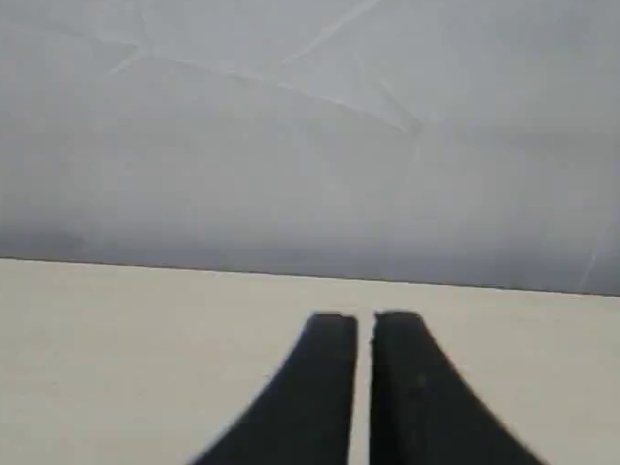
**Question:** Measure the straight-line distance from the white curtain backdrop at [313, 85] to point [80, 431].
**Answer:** 0.338 meters

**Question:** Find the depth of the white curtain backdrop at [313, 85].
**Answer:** 0.684 meters

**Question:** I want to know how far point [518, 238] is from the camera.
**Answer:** 0.722 meters

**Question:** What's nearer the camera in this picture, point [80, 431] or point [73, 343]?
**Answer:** point [80, 431]

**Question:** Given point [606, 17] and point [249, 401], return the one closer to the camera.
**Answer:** point [249, 401]

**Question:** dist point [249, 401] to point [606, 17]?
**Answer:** 0.415 meters

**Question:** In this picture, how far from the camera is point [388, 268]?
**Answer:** 0.741 meters

